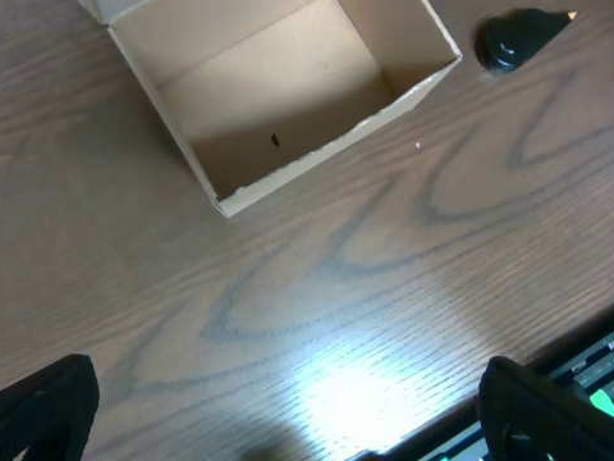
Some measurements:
Query: How far does the point at (230,113) lie from the point of view of this shot?
Result: 14.2 inches
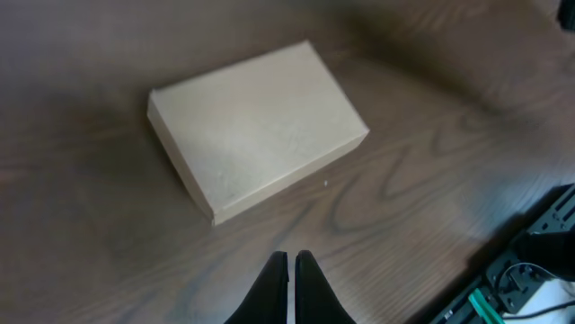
Query: How far does the point at (496,74) lie from the point of view of this shot?
Result: 23.7 inches
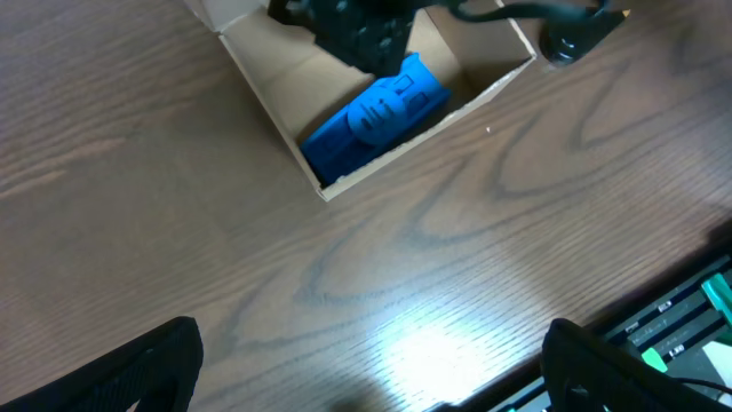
Query: How far does the point at (683,24) lie from the point of view of this shot?
Result: 15.2 inches
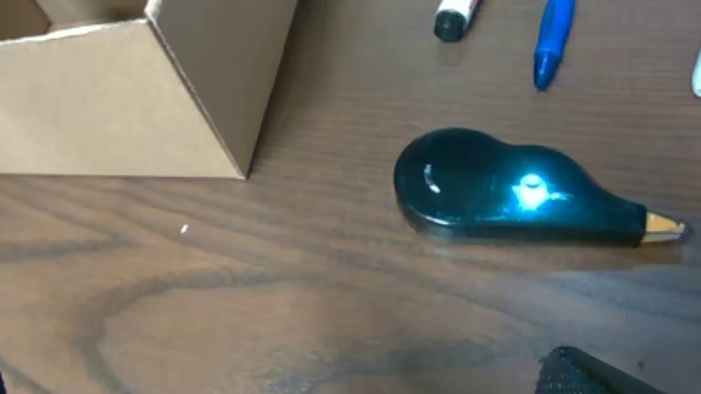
Query: How far does the point at (416,62) lie from the point of view of this shot?
Result: 11.3 inches
